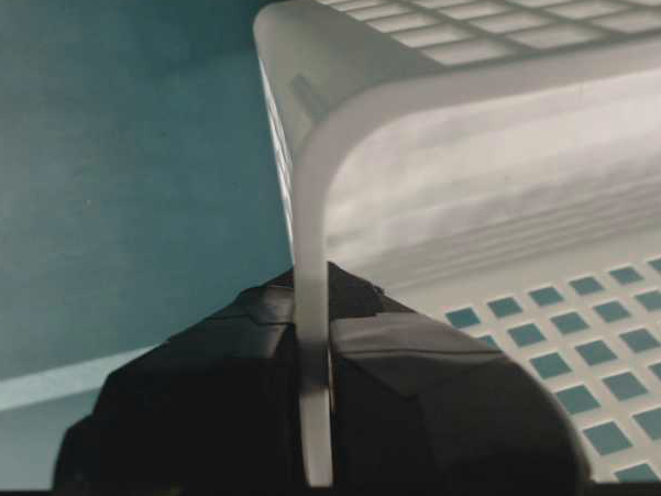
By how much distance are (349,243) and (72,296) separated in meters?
0.101

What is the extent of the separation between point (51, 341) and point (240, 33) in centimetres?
13.4

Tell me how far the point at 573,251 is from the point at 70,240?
18.2 cm

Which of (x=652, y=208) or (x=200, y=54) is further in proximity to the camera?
(x=652, y=208)

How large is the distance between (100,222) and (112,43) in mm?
61

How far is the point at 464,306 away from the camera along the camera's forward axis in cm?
25.1

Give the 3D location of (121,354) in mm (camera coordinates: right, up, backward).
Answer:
(-80, -41, -263)

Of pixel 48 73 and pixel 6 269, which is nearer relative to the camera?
pixel 48 73

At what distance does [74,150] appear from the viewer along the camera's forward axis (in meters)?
0.218

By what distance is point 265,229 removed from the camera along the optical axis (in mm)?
243

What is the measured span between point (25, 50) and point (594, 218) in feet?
0.673

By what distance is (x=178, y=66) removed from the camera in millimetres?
209

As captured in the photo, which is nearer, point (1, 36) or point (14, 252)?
point (1, 36)

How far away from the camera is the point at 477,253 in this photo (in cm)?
26.1

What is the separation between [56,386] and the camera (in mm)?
268

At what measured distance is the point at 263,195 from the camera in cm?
23.6

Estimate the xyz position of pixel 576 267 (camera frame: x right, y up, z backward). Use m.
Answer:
(0.091, -0.007, -0.259)

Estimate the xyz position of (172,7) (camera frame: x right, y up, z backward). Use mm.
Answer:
(-45, 69, -199)

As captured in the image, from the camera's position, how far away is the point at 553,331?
0.239m

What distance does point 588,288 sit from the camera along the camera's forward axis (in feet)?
0.824

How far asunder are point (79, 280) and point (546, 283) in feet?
0.548
